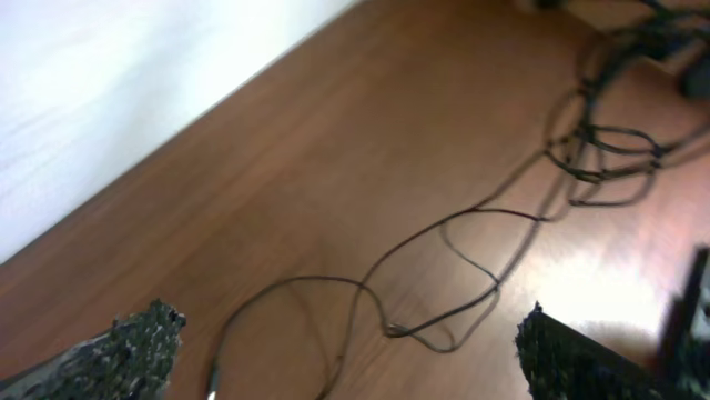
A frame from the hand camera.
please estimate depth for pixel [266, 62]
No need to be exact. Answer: From where the picture was taken, pixel [266, 62] is about 60 centimeters away.
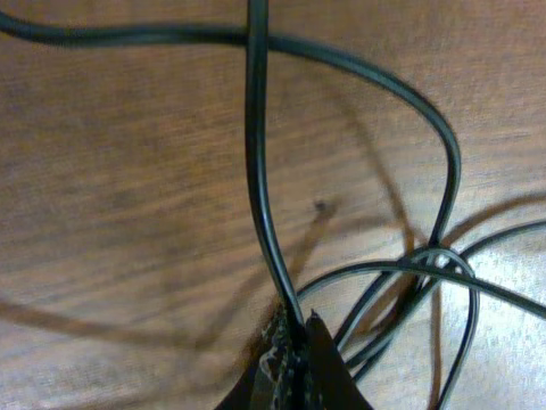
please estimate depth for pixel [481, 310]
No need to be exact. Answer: From where the picture was taken, pixel [481, 310] is about 14 centimeters away.
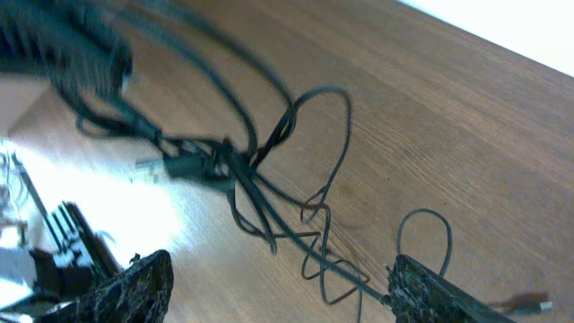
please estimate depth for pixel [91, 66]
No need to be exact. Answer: From where the picture was taken, pixel [91, 66] is about 9 centimeters away.
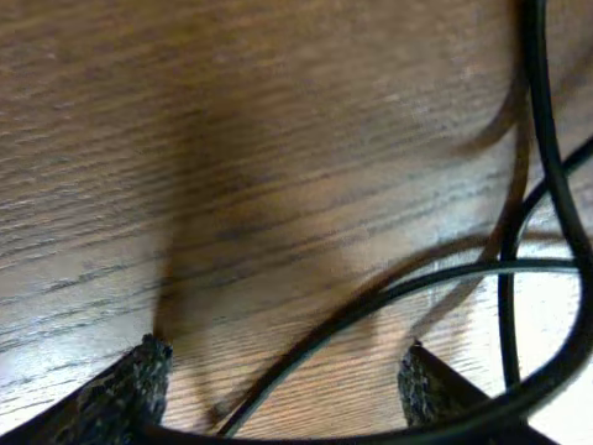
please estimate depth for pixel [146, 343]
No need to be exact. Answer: From where the picture was taken, pixel [146, 343] is about 9 centimeters away.
